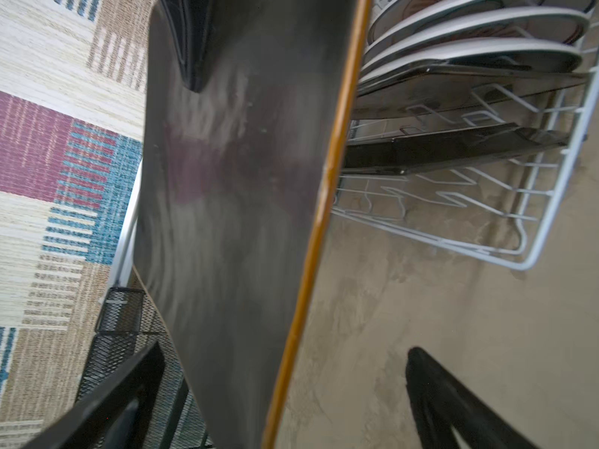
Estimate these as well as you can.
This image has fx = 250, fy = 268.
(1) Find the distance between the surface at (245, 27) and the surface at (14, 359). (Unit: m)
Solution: 0.603 m
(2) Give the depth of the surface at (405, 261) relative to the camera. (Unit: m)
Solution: Estimated at 0.386 m.
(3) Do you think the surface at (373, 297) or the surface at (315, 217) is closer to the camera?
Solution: The surface at (315, 217) is closer.
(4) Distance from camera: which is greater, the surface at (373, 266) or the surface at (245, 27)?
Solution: The surface at (373, 266) is farther.
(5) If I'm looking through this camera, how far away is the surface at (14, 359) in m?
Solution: Estimated at 0.389 m.
